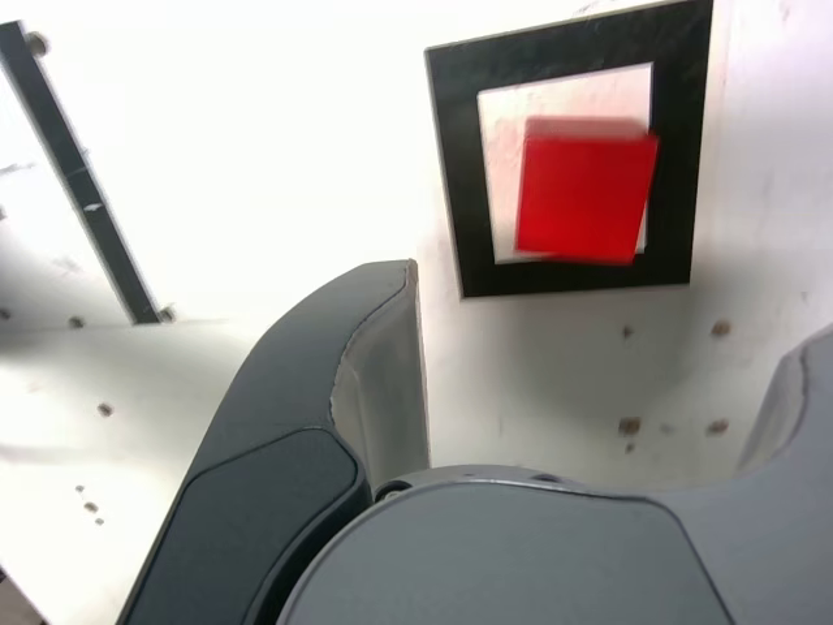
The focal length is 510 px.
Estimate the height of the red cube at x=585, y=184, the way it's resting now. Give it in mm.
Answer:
41mm.
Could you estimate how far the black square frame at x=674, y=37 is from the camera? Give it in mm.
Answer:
171mm.
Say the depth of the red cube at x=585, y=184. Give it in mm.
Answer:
162mm.
